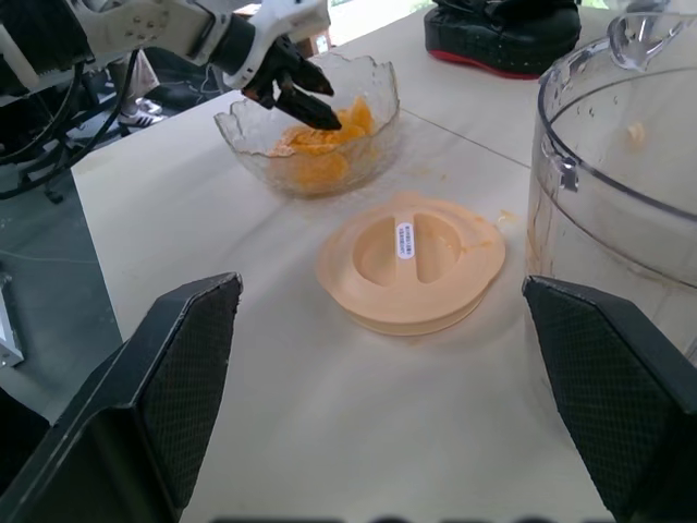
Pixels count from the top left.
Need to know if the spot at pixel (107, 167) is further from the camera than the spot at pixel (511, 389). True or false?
True.
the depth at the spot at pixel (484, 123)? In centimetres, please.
Around 46.1 cm.
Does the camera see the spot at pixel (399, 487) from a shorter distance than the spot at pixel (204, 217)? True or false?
True.
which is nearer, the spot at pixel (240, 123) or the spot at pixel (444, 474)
The spot at pixel (444, 474).
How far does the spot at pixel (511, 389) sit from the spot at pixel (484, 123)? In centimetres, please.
Around 31.1 cm.
